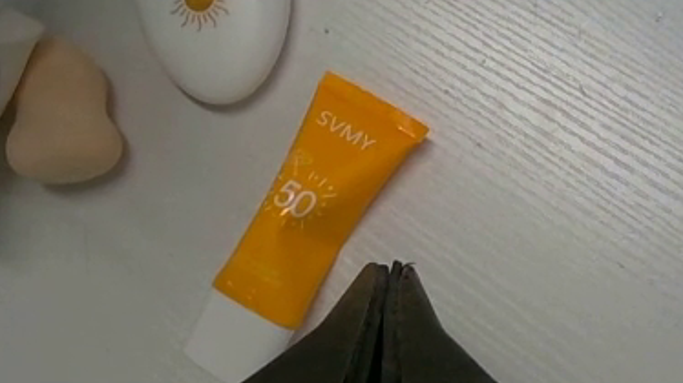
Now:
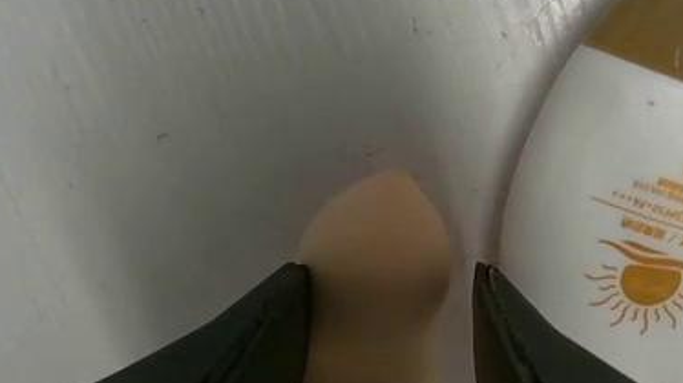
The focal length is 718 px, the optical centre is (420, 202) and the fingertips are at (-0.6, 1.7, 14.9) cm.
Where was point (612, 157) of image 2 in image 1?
out of view
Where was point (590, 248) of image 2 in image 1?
out of view
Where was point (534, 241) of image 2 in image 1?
[144, 16]
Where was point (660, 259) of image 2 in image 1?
out of view
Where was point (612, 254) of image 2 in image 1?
out of view
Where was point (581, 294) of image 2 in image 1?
[175, 23]
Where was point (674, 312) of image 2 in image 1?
[222, 5]
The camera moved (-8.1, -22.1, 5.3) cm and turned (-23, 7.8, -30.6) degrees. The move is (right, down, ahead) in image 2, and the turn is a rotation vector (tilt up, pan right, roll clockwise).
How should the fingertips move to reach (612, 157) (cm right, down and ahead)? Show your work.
In image 1: out of view, so can't triangulate
Depth ≈ 13.6 cm
Right of the camera = (x − centre x) × depth ÷ focal length = (612 − 420) × 13.6 ÷ 718 = 3.6 cm
Down from the camera = (y − centre y) × depth ÷ focal length = (157 − 202) × 13.6 ÷ 718 = -0.9 cm
From the fingertips = (right, down, depth) − fingertips = (3.6, -0.9, 13.6) − (-0.6, 1.7, 14.9) = (4.2, -2.6, -1.3) cm
Between the fingers? no
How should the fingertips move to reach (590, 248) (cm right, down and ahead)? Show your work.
In image 1: out of view, so can't triangulate
Depth ≈ 14.2 cm
Right of the camera = (x − centre x) × depth ÷ focal length = (590 − 420) × 14.2 ÷ 718 = 3.4 cm
Down from the camera = (y − centre y) × depth ÷ focal length = (248 − 202) × 14.2 ÷ 718 = 0.9 cm
From the fingertips = (right, down, depth) − fingertips = (3.4, 0.9, 14.2) − (-0.6, 1.7, 14.9) = (4.0, -0.8, -0.7) cm
Between the fingers? maybe
